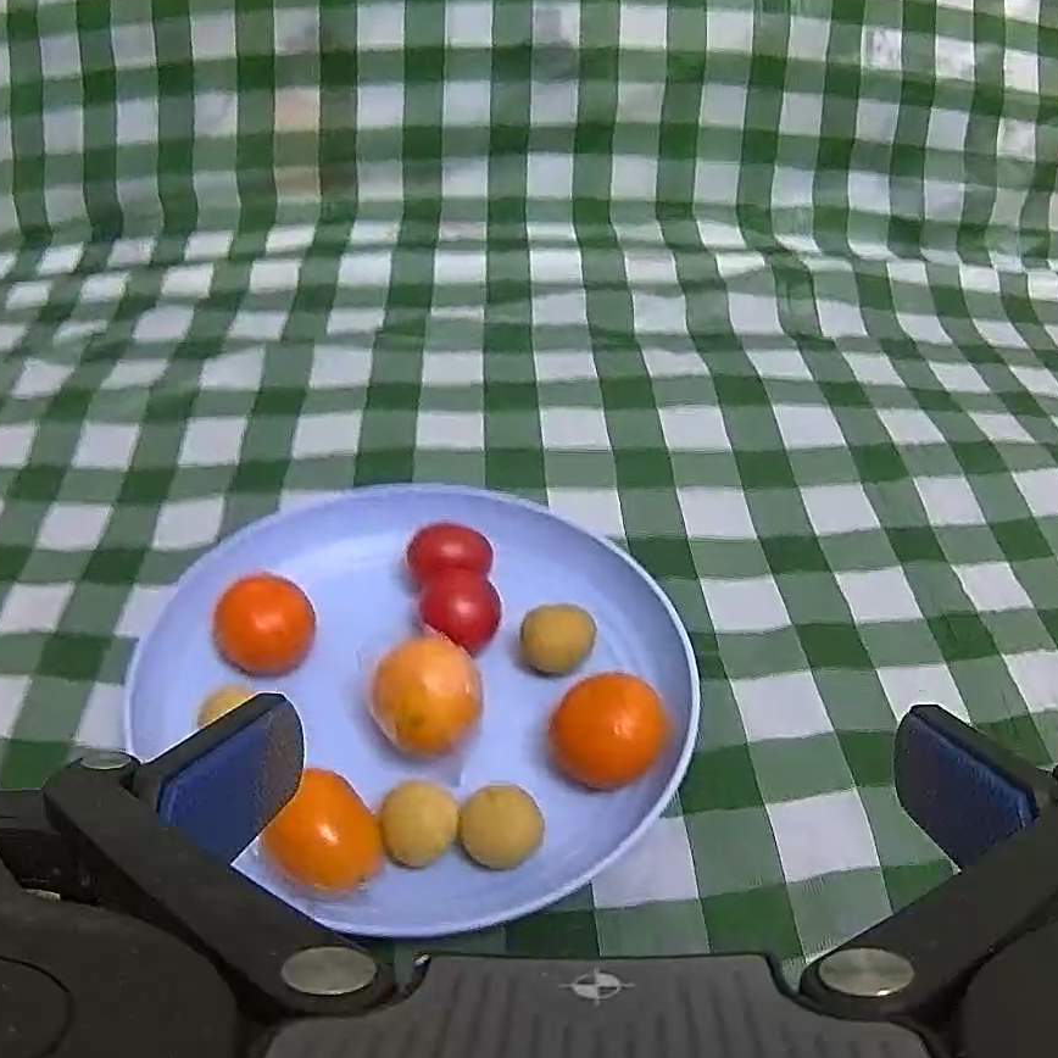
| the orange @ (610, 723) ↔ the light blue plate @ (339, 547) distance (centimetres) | 15.0 |
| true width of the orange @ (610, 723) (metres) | 0.036 |
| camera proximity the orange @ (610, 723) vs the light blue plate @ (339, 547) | orange |
